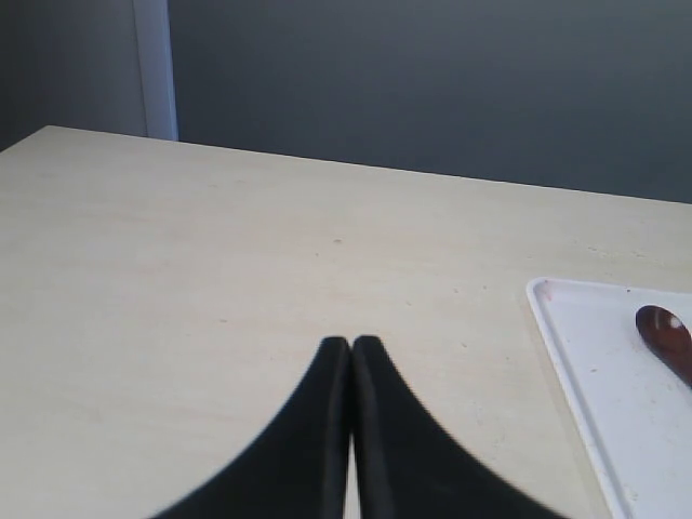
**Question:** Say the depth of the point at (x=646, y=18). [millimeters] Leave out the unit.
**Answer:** 814

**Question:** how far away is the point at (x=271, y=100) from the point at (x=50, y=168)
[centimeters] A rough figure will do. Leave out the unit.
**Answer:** 42

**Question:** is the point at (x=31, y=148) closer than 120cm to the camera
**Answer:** Yes

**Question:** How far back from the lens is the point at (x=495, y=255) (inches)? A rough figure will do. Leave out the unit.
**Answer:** 21

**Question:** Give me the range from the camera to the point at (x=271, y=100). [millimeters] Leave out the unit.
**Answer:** 938

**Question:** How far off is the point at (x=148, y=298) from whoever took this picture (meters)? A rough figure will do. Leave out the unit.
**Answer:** 0.43

